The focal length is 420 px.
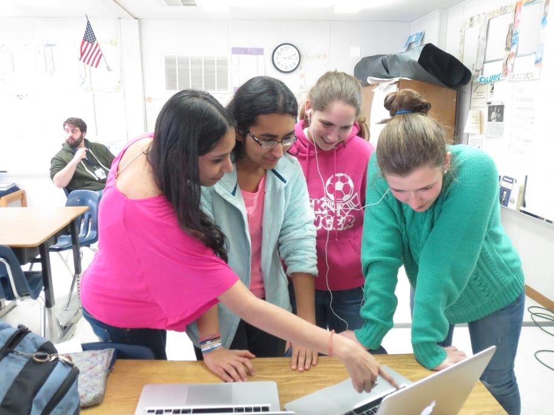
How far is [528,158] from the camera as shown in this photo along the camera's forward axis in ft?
9.78

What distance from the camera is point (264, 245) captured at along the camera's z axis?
1.15 metres

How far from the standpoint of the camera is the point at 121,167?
0.93 metres

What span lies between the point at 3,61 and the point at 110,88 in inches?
46.8

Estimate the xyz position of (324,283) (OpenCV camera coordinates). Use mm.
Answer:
(158, 250, 1380)

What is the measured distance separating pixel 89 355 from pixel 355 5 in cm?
424

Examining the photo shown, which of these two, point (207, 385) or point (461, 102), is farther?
point (461, 102)

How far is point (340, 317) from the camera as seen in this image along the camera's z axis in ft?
4.62

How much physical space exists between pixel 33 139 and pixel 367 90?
3899 millimetres

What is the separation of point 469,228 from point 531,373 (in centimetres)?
168

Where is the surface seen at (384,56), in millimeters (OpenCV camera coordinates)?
(1129, -1587, 4371)

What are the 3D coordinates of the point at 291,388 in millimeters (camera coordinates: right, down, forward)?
(33, 408, 939)

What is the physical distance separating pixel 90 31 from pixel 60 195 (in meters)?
1.94

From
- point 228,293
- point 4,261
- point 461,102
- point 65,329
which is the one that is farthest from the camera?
point 461,102

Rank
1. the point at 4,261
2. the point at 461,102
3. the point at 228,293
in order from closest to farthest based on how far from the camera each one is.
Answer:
1. the point at 228,293
2. the point at 4,261
3. the point at 461,102

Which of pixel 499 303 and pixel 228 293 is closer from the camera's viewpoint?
pixel 228 293

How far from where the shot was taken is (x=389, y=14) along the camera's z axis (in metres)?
4.59

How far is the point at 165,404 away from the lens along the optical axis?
864mm

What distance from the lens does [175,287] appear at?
89 cm

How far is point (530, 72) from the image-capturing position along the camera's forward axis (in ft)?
9.54

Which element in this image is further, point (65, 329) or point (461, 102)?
point (461, 102)

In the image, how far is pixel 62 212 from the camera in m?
2.79

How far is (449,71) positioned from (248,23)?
2.35 metres
